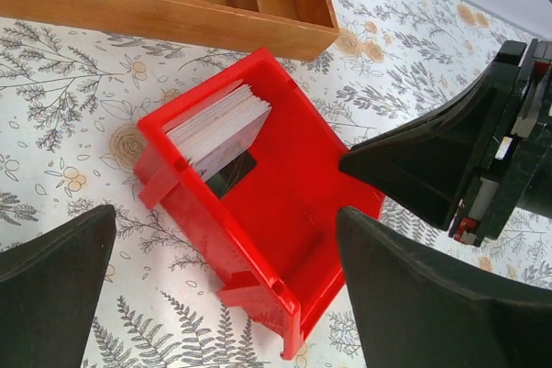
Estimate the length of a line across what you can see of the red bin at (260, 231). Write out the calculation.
True size ≈ 17.4 cm
Edges: (181, 95), (338, 291)
Apparent size = √((338 - 181)² + (291 - 95)²) = 251 px
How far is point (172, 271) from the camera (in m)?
0.281
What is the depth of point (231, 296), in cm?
27.4
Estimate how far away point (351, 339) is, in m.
0.323
